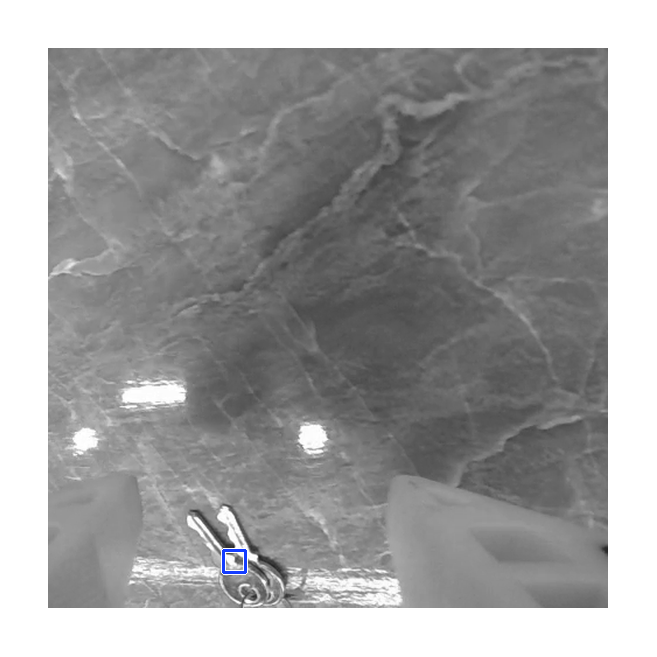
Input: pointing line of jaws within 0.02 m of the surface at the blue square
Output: No
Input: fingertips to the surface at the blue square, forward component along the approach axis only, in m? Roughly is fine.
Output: Estimated 0.01 m.
